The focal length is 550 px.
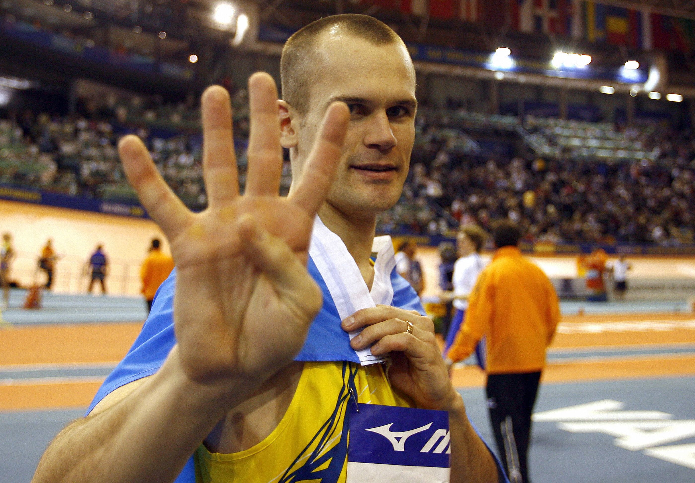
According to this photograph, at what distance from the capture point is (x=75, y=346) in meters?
9.61

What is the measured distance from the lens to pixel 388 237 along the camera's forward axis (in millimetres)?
1793

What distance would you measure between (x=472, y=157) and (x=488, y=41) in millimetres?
7861

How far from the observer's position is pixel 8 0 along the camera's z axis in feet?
86.3

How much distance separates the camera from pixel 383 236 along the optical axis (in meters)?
1.85

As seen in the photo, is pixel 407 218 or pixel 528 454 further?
pixel 407 218

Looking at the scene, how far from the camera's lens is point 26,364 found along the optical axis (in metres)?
8.12

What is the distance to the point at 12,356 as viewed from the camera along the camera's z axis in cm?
858

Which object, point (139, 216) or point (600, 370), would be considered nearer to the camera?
point (600, 370)

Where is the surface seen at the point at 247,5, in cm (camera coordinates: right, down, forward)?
(-538, -1271, 2944)

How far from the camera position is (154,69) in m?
29.5

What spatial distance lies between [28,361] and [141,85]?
26.1m

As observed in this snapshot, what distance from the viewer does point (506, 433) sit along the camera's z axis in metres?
4.43

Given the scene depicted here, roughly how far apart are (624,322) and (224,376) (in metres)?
16.6

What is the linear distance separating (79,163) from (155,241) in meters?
16.5

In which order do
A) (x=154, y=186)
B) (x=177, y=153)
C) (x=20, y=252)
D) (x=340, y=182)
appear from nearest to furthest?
(x=154, y=186), (x=340, y=182), (x=20, y=252), (x=177, y=153)

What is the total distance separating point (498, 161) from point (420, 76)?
8.40 metres

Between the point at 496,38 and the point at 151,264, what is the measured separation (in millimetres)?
33240

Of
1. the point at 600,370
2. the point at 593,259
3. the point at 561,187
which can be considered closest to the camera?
the point at 600,370

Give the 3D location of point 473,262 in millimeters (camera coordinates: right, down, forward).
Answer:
(1666, 272, 7230)

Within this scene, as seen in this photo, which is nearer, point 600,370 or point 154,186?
point 154,186

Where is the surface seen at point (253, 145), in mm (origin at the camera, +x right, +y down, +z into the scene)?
(-162, -165, 942)

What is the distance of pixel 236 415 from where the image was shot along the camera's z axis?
1.11m
